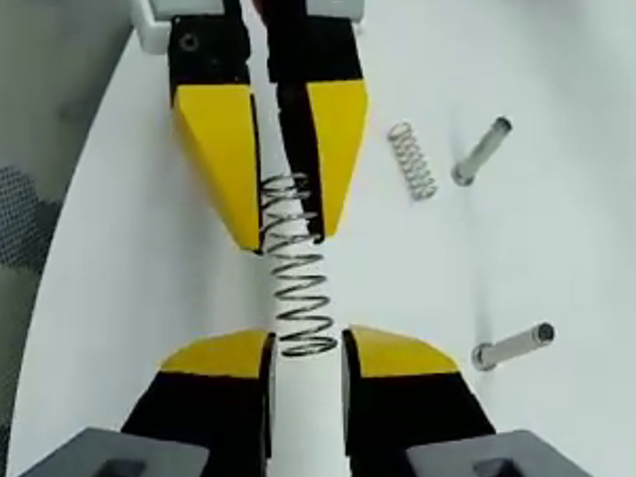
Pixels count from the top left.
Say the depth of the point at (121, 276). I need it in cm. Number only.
22.0

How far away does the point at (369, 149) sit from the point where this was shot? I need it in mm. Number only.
285

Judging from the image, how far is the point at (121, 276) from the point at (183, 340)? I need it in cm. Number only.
4.7

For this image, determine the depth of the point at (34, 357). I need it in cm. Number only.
19.2

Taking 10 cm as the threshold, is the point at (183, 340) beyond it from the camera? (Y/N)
Y

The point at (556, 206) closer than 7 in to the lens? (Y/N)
N

